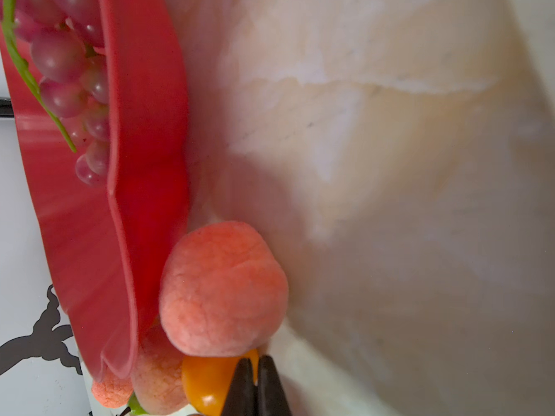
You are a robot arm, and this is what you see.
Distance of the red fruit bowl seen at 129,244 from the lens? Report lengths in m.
0.077 m.
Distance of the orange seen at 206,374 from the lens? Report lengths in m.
0.107 m.
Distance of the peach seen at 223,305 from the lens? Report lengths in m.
0.079 m.
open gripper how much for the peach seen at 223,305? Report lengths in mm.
39 mm.
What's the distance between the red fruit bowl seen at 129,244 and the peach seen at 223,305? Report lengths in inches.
1.2 in.
